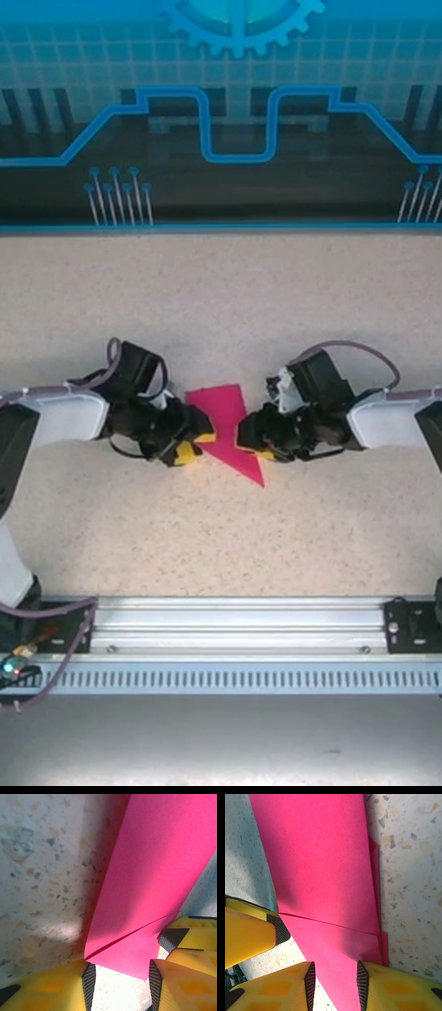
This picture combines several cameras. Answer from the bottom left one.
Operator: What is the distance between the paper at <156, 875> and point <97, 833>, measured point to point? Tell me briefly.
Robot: Approximately 4.2 centimetres.
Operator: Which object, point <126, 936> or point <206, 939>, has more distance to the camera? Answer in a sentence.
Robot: Point <206, 939> is deeper.
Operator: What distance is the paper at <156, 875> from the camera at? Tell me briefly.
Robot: Roughly 8.7 centimetres from the viewpoint.
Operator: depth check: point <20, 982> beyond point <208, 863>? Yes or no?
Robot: No
